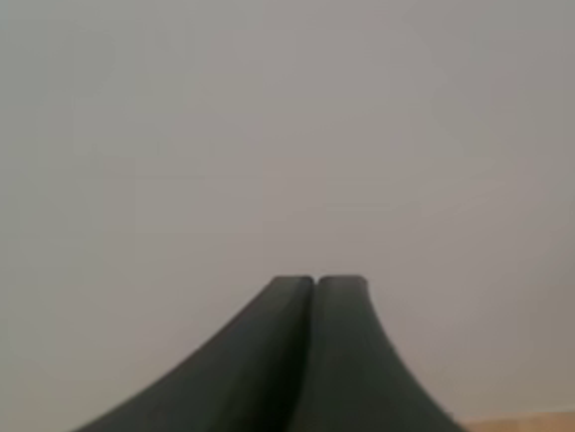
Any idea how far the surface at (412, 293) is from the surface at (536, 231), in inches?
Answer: About 3.5 in.
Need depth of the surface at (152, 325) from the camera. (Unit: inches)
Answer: Somewhere near 20.5 in.
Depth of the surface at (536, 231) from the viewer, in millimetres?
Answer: 447 mm.
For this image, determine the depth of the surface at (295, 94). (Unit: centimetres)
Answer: It's 39.3 cm away.
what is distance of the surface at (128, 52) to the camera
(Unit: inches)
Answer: Its depth is about 15.1 in.
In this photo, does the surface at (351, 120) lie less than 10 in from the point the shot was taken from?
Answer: no
